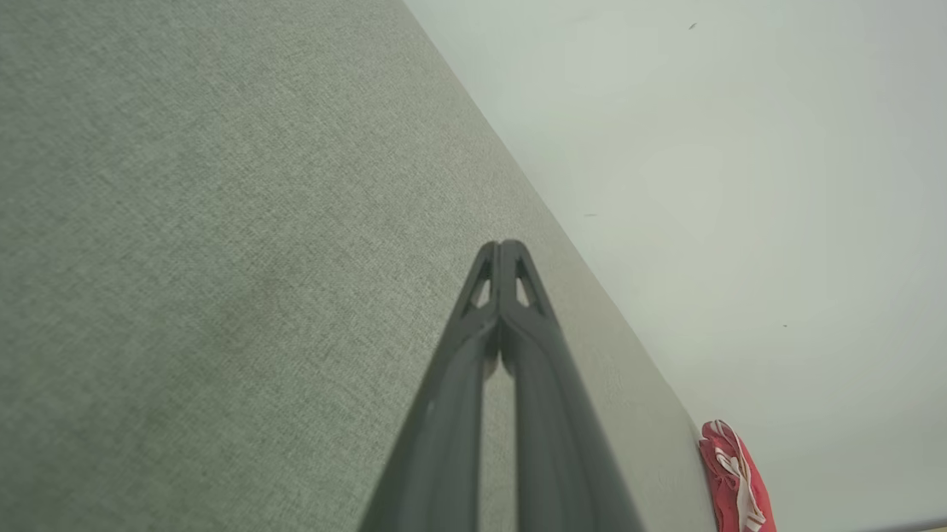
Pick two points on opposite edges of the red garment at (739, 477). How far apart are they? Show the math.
Physical size: about 6.7 cm
Edge pixels: (710, 484), (757, 473)
Size in pixels = sqrt((757 - 710)^2 + (484 - 473)^2) = 48 px
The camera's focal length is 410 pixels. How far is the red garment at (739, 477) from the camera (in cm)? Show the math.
Distance = focal length * physical size / size in pixels = 410 * 6.7 / 48 = 57.2 cm
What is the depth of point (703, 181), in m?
0.637
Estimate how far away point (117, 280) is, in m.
0.129
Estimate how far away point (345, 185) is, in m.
0.229
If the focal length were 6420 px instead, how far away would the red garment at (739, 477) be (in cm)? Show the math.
Distance = focal length * physical size / size in pixels = 6420 * 6.7 / 48 = 896.1 cm
